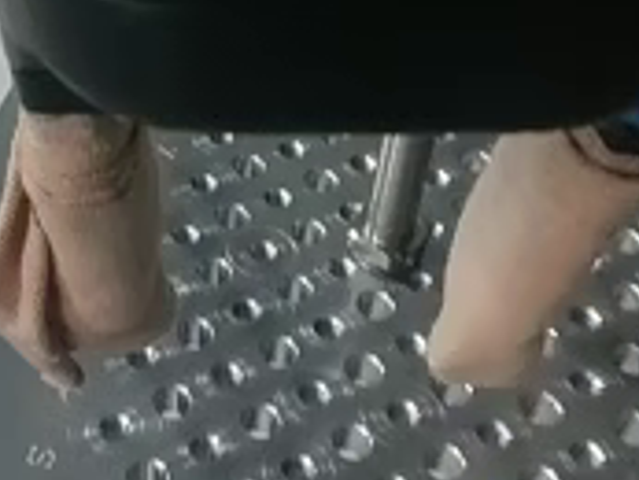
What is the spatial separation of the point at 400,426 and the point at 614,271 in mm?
78

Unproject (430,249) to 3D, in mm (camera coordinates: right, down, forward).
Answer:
(28, 2, 287)

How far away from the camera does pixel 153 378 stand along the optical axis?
25.0 cm

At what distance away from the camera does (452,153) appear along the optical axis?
0.316 meters

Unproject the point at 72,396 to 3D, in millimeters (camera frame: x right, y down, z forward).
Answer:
(-54, 34, 243)

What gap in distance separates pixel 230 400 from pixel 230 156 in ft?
0.267

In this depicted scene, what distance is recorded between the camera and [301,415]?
0.812 ft

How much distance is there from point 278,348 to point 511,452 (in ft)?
0.188

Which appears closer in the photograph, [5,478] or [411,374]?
[5,478]

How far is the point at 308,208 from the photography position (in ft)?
0.965

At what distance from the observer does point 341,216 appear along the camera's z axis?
0.294 metres

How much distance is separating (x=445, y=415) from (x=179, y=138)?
4.31 inches

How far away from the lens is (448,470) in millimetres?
243

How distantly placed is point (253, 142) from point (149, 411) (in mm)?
94

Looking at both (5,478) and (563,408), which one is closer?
(5,478)

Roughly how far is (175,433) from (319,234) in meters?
0.073

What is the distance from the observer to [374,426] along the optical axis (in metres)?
0.248

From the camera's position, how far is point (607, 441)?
0.829 ft

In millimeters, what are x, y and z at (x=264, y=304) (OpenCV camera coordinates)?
(-13, 16, 269)

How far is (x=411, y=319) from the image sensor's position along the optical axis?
10.68 inches
